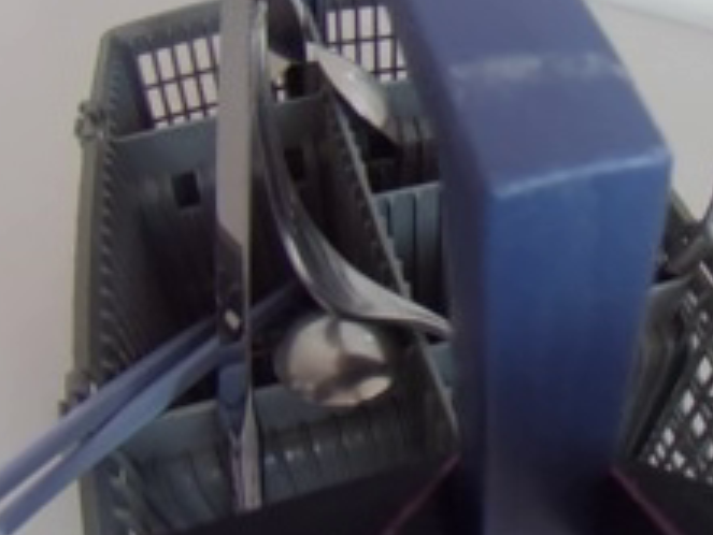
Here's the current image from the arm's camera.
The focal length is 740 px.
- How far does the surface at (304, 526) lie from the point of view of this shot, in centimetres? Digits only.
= 6.7
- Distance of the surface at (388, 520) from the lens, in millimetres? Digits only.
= 69
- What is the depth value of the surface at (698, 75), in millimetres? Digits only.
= 412
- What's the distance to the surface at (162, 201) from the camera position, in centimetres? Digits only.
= 23.8
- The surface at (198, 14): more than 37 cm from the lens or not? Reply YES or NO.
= NO.
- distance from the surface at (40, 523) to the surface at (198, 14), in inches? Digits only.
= 7.7
